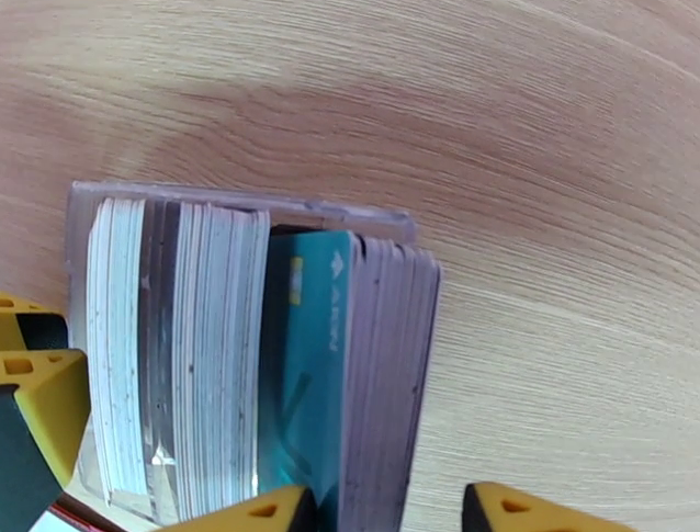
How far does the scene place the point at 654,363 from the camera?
0.535 ft

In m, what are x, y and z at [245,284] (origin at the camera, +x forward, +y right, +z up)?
(0.096, -0.022, -0.004)

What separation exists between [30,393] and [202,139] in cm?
10.5

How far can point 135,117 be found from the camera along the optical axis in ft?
0.513

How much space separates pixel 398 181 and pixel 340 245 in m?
0.079

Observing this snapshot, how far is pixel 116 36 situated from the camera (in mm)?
152

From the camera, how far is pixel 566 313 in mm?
161

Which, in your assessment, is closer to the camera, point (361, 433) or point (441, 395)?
point (361, 433)

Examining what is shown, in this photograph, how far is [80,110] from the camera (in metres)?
0.156

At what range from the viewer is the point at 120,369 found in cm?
10.8

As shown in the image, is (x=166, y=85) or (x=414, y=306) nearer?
(x=414, y=306)

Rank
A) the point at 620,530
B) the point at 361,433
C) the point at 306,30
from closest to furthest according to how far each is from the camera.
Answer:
the point at 620,530 < the point at 361,433 < the point at 306,30

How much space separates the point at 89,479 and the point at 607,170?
21.9cm

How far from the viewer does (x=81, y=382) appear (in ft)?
0.388

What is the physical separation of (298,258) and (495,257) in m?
0.087

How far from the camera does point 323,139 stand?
156mm

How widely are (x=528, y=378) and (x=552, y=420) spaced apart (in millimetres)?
23

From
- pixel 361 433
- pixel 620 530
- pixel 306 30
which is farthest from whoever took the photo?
pixel 306 30

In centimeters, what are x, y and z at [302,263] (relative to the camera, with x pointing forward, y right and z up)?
(9.7, -1.0, 0.0)

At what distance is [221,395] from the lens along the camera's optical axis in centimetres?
9.8

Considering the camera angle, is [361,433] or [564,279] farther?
[564,279]

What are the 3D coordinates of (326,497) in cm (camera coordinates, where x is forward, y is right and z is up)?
(8.8, -0.6, -4.8)

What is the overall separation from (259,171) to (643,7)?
0.593 ft
